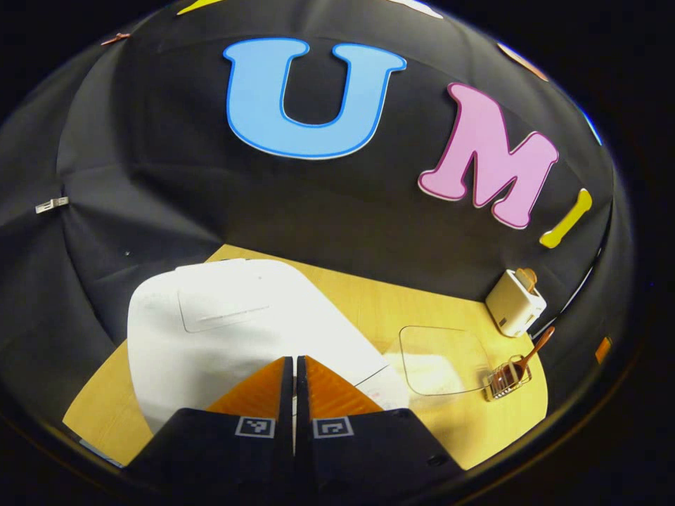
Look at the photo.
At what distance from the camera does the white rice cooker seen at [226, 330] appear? approx. 18.2 centimeters
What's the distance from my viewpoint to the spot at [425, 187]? approx. 42.3 centimeters
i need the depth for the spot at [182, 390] approx. 11.0 centimeters
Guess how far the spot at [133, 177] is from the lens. approx. 37.4 centimeters
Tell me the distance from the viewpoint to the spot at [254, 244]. approx. 57.3 centimeters
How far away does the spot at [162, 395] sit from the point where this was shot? approx. 9.6 centimeters
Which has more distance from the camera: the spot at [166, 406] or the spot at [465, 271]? the spot at [465, 271]
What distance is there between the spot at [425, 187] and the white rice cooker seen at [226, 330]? approx. 44.4 centimeters
